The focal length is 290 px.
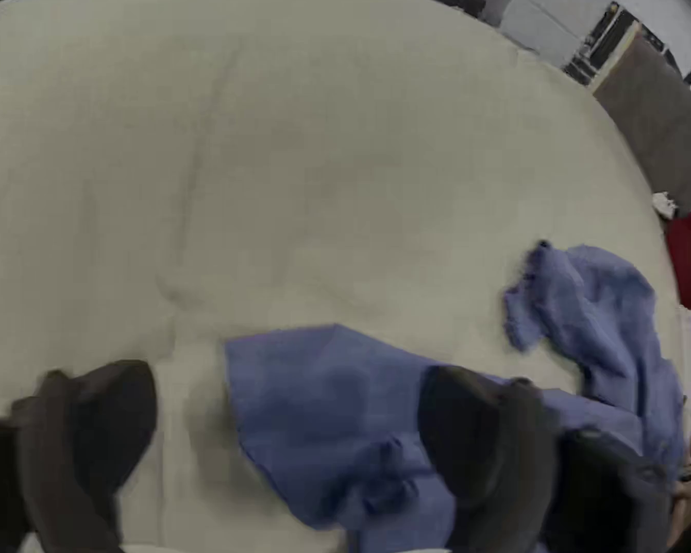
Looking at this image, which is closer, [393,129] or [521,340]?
[521,340]

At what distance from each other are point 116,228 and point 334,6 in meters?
0.42

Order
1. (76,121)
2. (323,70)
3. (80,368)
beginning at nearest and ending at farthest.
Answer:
(80,368)
(76,121)
(323,70)

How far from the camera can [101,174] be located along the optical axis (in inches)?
5.11

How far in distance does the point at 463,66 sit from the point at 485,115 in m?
0.12

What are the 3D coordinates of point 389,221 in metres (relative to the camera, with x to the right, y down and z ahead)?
(0.028, -0.034, 0.183)

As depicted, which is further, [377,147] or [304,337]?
[377,147]

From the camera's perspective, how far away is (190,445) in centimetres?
10.8

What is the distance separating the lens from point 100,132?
0.448 feet

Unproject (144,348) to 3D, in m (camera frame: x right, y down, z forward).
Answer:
(-0.092, 0.038, 0.115)

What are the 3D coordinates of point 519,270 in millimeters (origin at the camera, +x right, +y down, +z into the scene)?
(137, 0, 208)

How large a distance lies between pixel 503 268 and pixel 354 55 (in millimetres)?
251

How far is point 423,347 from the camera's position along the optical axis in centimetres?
16.1

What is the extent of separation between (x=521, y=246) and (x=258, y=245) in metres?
0.20

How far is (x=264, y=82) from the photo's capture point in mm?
195

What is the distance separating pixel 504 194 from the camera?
0.774 ft

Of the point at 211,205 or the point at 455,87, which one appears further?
the point at 455,87

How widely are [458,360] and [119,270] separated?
194mm

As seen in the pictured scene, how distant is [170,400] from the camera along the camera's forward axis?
0.366ft

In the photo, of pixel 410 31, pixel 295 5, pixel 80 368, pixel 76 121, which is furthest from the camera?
pixel 410 31

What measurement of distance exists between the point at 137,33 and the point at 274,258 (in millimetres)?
301

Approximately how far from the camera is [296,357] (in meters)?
0.13

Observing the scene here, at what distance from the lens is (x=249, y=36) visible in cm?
21.6
